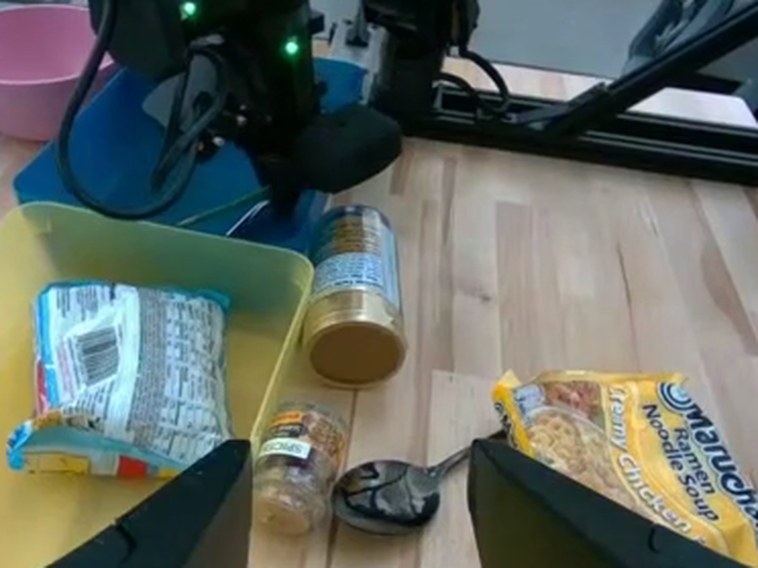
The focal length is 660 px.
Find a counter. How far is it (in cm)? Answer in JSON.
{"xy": [626, 284], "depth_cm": 48.4}
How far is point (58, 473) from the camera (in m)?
0.347
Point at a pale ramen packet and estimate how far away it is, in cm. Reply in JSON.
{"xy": [133, 375], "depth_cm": 32.3}
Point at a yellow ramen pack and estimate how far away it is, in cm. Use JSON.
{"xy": [657, 473], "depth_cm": 32.6}
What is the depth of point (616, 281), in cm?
48.5
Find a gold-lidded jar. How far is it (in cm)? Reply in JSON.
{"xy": [355, 292], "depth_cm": 37.1}
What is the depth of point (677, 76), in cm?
53.3
